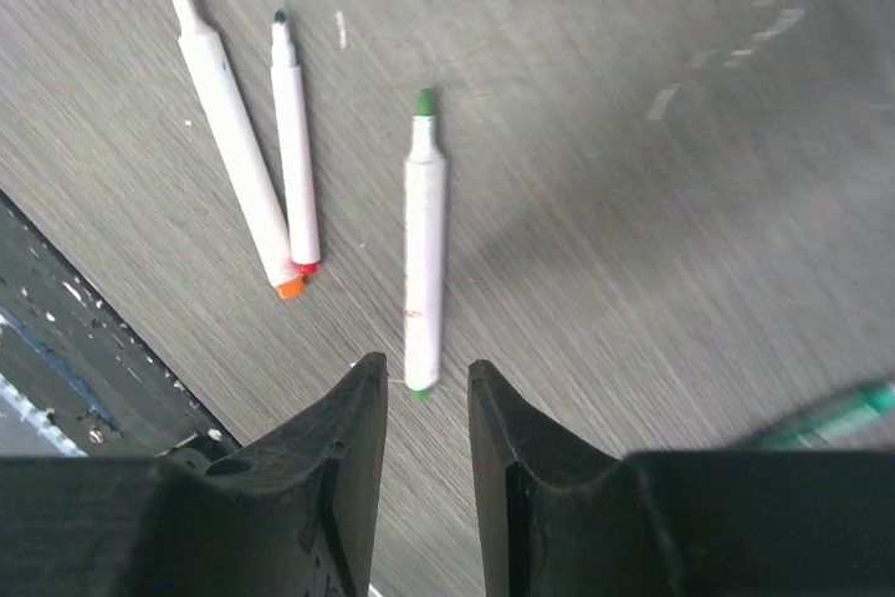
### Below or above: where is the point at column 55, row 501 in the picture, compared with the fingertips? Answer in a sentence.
In the picture, the point at column 55, row 501 is below the fingertips.

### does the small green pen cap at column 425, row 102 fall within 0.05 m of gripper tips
No.

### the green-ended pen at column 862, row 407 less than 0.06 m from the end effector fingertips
No.

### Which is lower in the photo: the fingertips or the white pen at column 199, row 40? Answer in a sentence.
The fingertips are lower in the photo.

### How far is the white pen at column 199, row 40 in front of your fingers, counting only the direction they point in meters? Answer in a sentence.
The approach depth from the fingertips to the white pen at column 199, row 40 is about 0.091 m.

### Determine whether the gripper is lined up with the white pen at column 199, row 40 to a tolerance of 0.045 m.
No.

